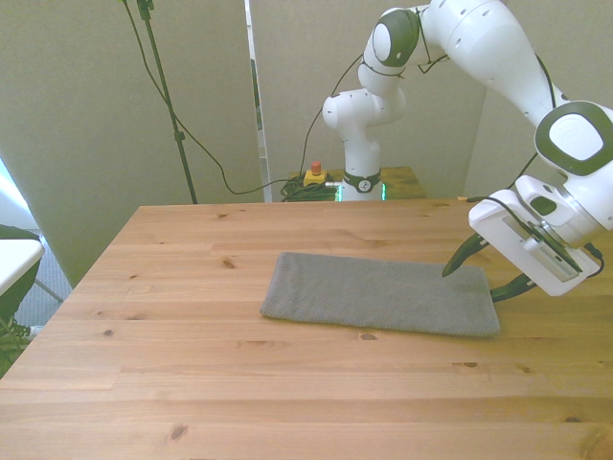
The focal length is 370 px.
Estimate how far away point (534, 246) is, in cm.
55.9
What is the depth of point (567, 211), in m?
0.504
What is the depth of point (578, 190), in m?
0.505
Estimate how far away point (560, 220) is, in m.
0.510
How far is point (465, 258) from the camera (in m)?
0.605
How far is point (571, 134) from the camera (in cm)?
50.3
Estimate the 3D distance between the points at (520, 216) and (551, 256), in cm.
8.6
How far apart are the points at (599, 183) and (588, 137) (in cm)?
6.2
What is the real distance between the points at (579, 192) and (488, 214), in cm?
11.5
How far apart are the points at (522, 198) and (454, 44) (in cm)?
30.8
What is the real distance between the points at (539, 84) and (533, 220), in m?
0.269
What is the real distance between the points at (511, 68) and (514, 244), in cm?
30.1
